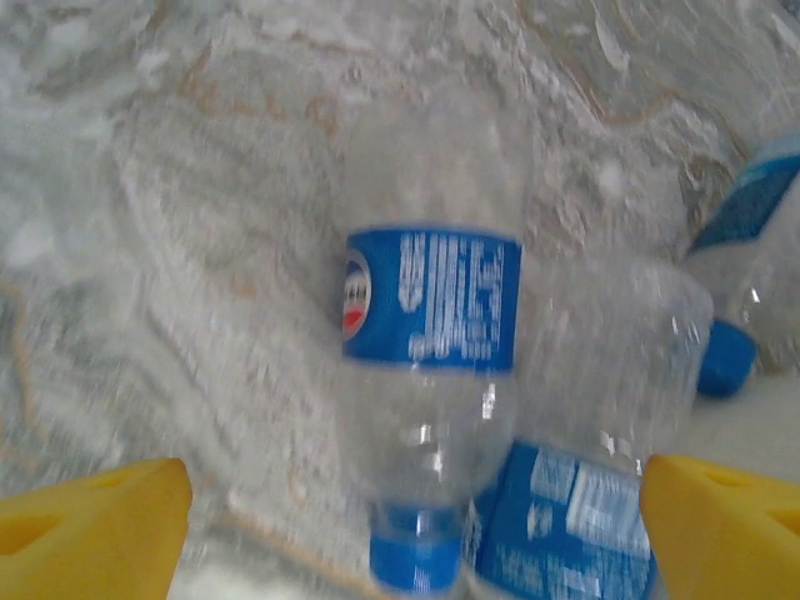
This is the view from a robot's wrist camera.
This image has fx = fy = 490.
**Question:** A hand sweeping in sideways from the left side of the frame would come level with which one first, the blue cap seen at (x=729, y=359) or the barcode seen at (x=604, y=518)?
**Answer:** the barcode

**Question:** For the blue label seen at (x=431, y=294) and the blue cap seen at (x=729, y=359) to be equally far from the camera by moving only the blue label seen at (x=431, y=294), should the blue label seen at (x=431, y=294) go away from the camera or toward the camera?
**Answer:** away from the camera

**Question:** Would the blue label seen at (x=431, y=294) have to move leftward in the image to sit directly above or below the blue cap seen at (x=729, y=359)?
**Answer:** no

**Question:** Scanning the photo from top to bottom, which of the blue cap seen at (x=729, y=359) or the barcode seen at (x=604, y=518) would you reach last?
**Answer:** the barcode

**Question:** Would a stick that only spans the distance from the camera to the blue label seen at (x=431, y=294) be long enough to touch the blue cap seen at (x=729, y=359) from the camera?
**Answer:** no

